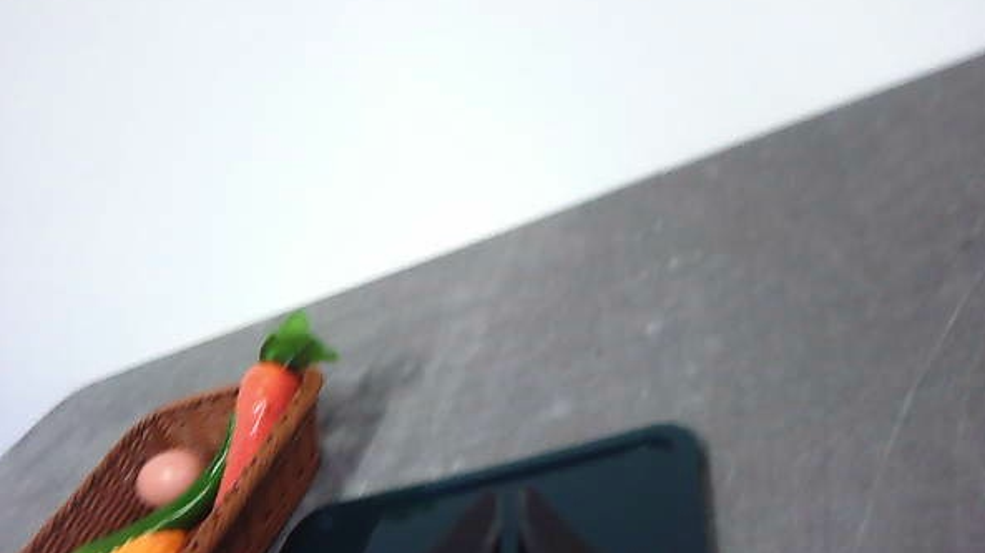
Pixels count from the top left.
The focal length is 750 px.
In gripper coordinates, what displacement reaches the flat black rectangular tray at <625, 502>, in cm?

It's 6.0 centimetres right, 14.4 centimetres down and 21.5 centimetres forward in the gripper's frame.

